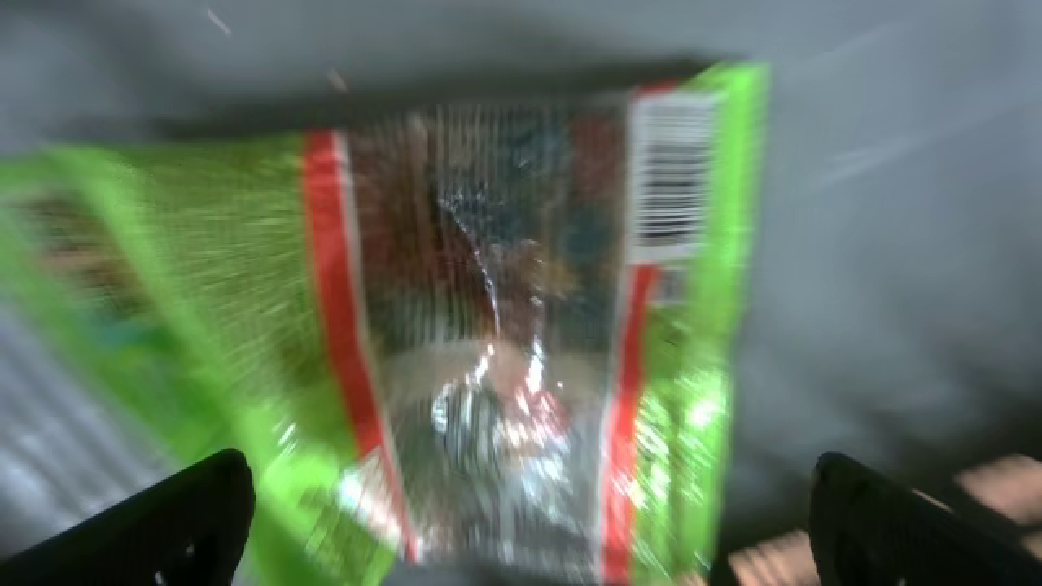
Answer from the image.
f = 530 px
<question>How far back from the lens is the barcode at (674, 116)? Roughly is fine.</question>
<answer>Estimated at 12 cm.</answer>
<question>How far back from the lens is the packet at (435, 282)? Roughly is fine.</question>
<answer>Estimated at 14 cm.</answer>
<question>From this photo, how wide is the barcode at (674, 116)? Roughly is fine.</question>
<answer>Something like 2 cm.</answer>
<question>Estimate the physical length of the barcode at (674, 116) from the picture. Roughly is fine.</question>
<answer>4 cm end to end.</answer>
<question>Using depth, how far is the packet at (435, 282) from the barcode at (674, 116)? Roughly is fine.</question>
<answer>Roughly 7 cm in a straight line.</answer>
